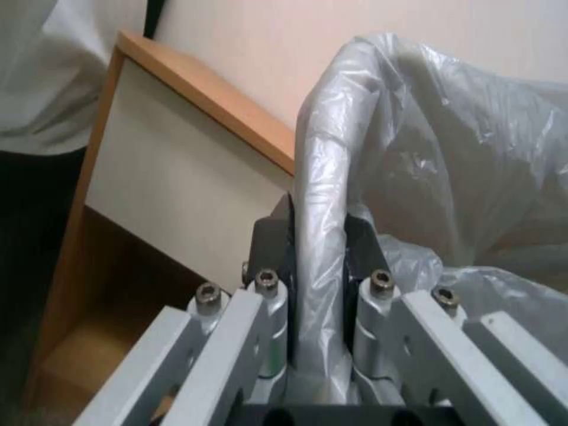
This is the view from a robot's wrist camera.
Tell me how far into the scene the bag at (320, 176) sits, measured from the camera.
About 11.2 centimeters
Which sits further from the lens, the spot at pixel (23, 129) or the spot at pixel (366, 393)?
The spot at pixel (23, 129)
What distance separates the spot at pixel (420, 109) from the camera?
About 15.2 centimeters
